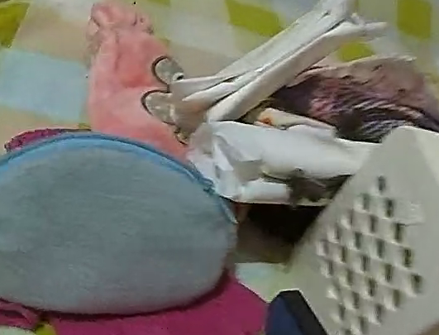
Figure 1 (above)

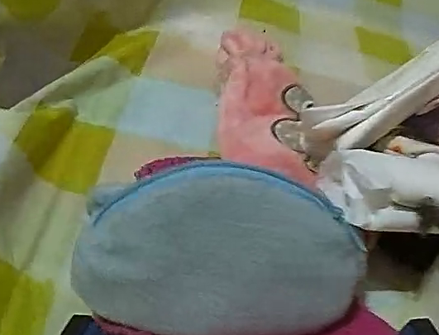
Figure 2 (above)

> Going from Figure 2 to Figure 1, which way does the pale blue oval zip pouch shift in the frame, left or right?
left
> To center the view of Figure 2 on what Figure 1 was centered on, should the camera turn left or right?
right
